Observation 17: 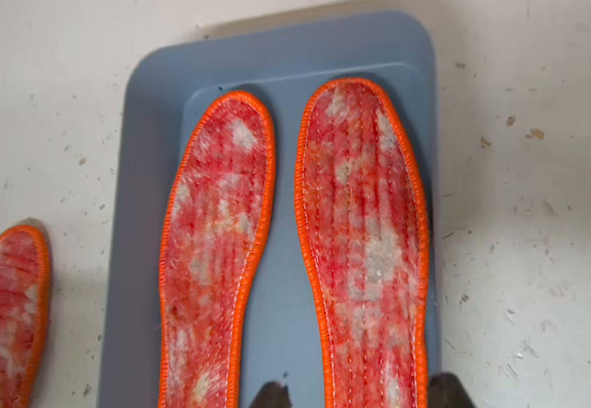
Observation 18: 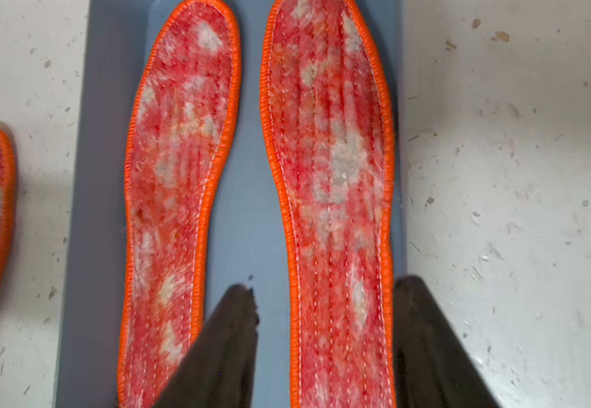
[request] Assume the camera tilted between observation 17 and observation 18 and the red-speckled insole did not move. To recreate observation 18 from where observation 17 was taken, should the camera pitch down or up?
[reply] down
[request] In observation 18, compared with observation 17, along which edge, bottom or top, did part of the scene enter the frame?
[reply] bottom
